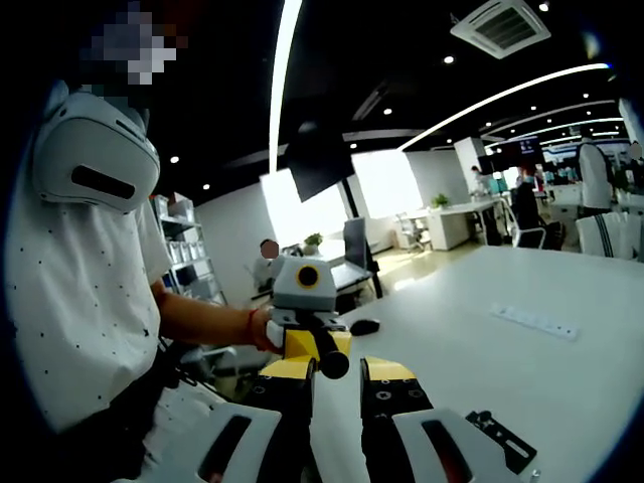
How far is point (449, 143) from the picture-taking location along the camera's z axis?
16.637ft

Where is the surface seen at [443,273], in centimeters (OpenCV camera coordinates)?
(52.3, 7.4, 91.3)

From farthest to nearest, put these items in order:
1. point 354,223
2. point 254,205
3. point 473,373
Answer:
point 254,205, point 354,223, point 473,373

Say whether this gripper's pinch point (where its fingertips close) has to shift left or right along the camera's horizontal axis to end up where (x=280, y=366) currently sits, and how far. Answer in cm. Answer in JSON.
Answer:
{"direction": "left", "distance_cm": 3.0}

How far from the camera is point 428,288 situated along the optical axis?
827mm

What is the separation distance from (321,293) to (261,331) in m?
0.120

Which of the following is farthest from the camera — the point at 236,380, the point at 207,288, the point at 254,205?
the point at 254,205

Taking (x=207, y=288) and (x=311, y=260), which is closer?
(x=311, y=260)

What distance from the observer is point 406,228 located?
4572mm

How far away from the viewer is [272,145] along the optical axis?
283.8 centimetres

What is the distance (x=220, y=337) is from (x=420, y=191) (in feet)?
18.565

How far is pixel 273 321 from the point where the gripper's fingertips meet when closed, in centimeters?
10.1

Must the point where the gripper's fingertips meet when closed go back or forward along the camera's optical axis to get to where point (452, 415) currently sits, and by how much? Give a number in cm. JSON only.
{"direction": "back", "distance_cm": 8.1}

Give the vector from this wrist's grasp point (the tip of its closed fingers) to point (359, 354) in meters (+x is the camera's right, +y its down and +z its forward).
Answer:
(0.073, 0.213, 0.431)

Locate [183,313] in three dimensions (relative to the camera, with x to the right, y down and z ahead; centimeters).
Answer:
(-27.2, 10.2, 31.2)

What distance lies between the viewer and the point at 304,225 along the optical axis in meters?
4.302

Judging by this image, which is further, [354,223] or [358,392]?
[354,223]

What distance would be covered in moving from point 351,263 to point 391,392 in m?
1.037

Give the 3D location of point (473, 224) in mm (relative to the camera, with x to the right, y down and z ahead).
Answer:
(3040, -703, 3856)

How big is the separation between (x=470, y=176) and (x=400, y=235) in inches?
113.29

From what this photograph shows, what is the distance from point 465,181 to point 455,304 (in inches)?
252.87

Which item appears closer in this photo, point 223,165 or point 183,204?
point 183,204

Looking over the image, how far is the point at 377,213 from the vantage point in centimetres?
486.2

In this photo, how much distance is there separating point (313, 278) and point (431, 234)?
4306 mm

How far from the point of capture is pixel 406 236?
465.3cm

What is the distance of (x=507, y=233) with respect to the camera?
123.37 inches

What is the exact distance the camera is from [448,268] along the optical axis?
0.948 meters
